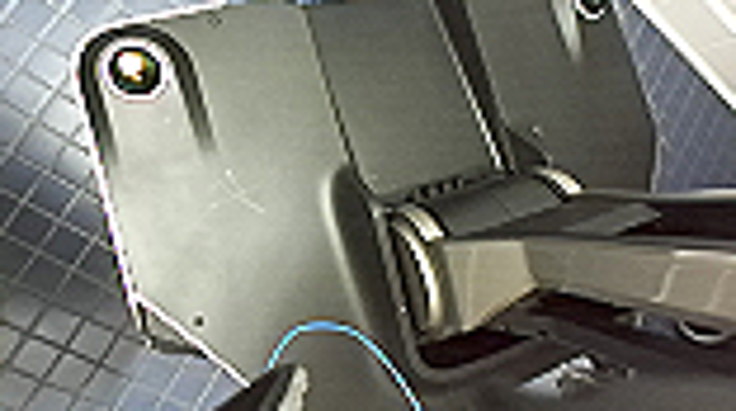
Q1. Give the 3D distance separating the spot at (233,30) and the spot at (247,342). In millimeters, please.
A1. 302 millimeters

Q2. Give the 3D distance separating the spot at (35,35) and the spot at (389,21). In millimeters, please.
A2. 507 millimeters

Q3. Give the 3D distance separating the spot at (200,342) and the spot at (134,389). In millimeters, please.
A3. 367 millimeters

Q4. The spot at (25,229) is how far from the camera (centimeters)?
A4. 57.6 centimeters

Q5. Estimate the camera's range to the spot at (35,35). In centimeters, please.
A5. 59.2 centimeters

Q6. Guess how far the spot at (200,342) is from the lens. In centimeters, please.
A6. 35.7 centimeters

